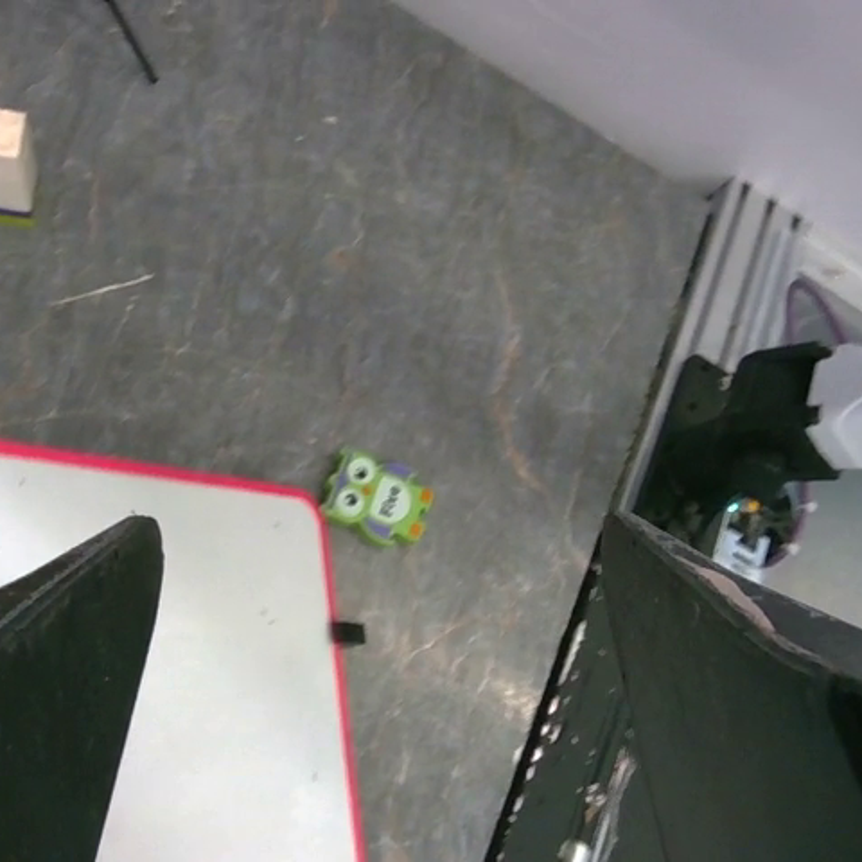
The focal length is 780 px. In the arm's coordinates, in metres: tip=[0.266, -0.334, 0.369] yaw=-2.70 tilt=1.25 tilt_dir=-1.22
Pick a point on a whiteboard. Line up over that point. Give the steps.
Whiteboard: at (207, 629)
Going straight down, the gripper lands at: (238, 649)
Gap right in the image: about -0.017 m
Gap up in the image: about 0.008 m
Image right, in the arm's axes = (cos(yaw), sin(yaw)) = (cos(-2.70), sin(-2.70)) = (-0.904, -0.427)
Image up, in the arm's axes = (-sin(yaw), cos(yaw)) = (0.427, -0.904)
Move = gap right * image right + gap up * image up = -0.017 * (-0.904, -0.427) + 0.008 * (0.427, -0.904) = (0.019, 0.000) m
Target = tip + move = (0.266, -0.334) + (0.019, 0.000) = (0.285, -0.334) m
Length of the move = sqrt(0.019^2 + 0.000^2) = 0.019 m
Lined up before the move (within 0.02 m)? 0.019 < 0.02, so yes
